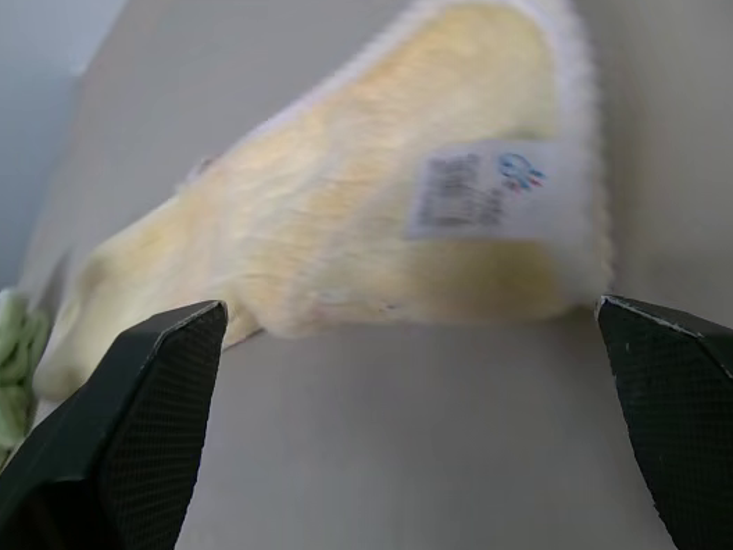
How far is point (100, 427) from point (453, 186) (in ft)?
0.280

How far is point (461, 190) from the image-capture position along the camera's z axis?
0.387 feet

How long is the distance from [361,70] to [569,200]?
8.6 centimetres

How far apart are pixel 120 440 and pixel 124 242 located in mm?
285

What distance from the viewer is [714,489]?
71mm

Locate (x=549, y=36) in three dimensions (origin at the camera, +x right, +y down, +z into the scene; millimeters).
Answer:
(42, -55, 126)

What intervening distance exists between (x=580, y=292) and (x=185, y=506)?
0.267 ft

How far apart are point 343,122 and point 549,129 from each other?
6.8 centimetres

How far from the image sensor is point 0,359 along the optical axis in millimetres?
358

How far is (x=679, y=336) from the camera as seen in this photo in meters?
0.078

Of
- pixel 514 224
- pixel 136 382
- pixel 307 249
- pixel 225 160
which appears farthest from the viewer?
pixel 225 160

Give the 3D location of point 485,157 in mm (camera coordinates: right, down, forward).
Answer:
(25, -25, 118)

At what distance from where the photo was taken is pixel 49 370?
13.71 inches

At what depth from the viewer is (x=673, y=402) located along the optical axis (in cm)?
7.9

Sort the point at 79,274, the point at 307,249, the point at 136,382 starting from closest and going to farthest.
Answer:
the point at 136,382, the point at 307,249, the point at 79,274

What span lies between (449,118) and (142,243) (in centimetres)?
23.2

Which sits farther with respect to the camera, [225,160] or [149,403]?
[225,160]

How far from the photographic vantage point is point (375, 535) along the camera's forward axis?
14.7cm

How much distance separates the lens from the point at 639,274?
111mm

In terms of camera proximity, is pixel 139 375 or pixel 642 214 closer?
pixel 139 375

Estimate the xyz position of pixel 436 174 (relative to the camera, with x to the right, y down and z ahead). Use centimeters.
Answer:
(1.6, -2.3, 12.5)

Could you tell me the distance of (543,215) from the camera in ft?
0.355

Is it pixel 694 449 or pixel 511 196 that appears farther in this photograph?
pixel 511 196
